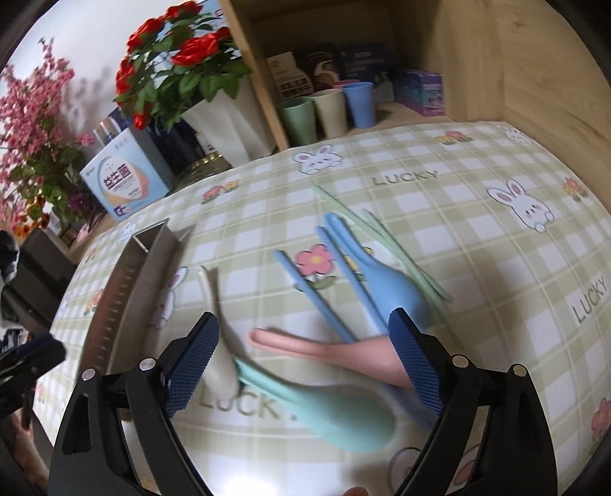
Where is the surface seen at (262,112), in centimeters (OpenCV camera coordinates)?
(-8.0, -28.6, 41.4)

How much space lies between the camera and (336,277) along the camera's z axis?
0.676ft

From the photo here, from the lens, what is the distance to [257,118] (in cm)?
41.3

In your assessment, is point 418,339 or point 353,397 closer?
point 418,339

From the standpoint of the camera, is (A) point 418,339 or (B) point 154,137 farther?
(B) point 154,137

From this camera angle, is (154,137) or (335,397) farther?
(154,137)

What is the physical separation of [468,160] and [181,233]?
1.501 ft

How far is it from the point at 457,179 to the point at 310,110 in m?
0.31

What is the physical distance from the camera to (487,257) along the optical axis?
0.17m

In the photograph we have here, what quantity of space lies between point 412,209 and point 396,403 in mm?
192

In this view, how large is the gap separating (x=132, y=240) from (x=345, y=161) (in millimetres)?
365

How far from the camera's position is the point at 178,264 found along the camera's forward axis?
290mm

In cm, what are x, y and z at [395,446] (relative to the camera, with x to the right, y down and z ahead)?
(5.9, 12.3, 10.3)

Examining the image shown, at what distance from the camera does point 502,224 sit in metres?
0.18

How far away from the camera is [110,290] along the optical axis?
25.4cm

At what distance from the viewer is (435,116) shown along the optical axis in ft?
1.45

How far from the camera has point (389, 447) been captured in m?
0.10

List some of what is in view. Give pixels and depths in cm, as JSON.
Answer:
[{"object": "pink spoon", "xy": [343, 349], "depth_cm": 15.2}, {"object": "teal spoon", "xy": [336, 408], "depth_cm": 12.7}, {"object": "pale spoon", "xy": [221, 369], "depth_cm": 15.8}, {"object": "blue spoon", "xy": [381, 282], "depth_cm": 17.1}]
